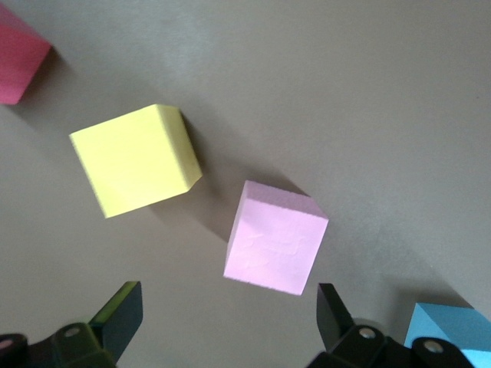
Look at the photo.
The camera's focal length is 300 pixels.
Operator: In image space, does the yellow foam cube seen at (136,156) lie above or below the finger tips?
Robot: above
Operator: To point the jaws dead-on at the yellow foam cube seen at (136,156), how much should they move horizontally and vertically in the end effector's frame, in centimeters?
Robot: left 6.2 cm and up 7.9 cm
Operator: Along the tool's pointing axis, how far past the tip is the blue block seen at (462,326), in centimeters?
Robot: 8.7 cm
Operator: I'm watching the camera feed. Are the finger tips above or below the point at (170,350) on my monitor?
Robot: above
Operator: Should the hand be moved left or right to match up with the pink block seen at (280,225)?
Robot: right
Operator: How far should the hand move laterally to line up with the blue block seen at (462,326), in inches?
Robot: right 7.8 in
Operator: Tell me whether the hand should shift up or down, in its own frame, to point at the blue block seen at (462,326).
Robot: down
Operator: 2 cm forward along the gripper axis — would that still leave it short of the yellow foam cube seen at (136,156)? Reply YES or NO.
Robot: YES
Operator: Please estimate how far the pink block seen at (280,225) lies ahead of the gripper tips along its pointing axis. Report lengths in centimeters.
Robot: 4.6 cm
